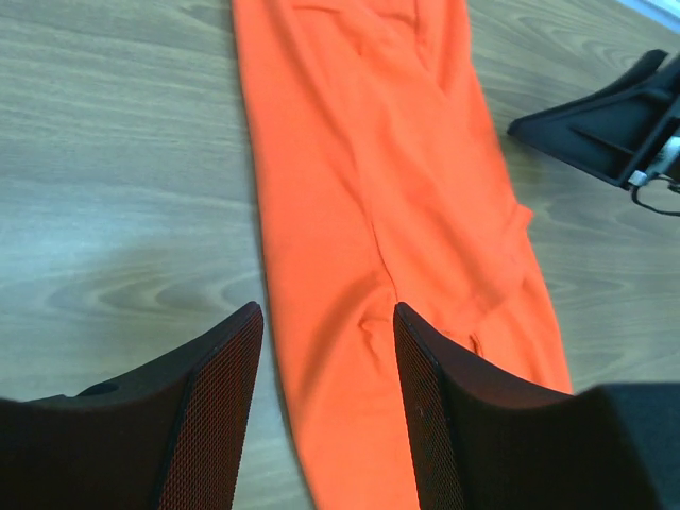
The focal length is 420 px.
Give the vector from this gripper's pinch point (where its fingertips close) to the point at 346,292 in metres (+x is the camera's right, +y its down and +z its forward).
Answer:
(0.008, 0.004, 0.122)

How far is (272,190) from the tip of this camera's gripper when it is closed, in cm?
11.8

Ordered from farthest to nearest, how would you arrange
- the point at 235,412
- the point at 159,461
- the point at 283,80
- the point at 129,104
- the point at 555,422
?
the point at 283,80 → the point at 129,104 → the point at 235,412 → the point at 159,461 → the point at 555,422

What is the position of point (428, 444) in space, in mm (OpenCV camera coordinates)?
(19, 41, 93)

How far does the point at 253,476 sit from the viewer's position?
253 mm

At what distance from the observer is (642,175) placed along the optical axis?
293 mm

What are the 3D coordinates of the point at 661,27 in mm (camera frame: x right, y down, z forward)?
(372, -273, 482)

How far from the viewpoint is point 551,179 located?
0.387m

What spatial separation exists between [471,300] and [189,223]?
0.686 feet

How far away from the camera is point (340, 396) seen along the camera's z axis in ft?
0.869

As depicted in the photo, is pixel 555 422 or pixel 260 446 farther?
pixel 260 446

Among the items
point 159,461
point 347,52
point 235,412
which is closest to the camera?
point 159,461

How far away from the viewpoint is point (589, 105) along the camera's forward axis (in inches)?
11.44

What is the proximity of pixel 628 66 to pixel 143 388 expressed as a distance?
564 mm

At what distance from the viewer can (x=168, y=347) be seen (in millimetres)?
232

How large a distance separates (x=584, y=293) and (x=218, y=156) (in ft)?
1.194

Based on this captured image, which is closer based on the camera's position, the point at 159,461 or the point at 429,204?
the point at 159,461

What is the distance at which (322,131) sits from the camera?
260mm

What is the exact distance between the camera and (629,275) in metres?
0.443

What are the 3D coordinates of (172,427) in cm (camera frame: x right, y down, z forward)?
(-3.1, 3.0, 7.4)

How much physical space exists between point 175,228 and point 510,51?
323mm

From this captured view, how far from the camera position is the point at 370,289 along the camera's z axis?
0.916 feet

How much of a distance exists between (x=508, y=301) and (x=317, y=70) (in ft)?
0.763

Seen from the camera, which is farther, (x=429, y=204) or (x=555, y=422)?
(x=429, y=204)

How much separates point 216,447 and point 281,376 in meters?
0.165

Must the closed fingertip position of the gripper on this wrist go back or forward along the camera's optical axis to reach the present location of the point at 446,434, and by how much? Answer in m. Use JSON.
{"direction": "back", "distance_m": 0.073}

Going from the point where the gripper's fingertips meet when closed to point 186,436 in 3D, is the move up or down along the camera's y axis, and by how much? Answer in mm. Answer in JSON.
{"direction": "down", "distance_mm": 18}
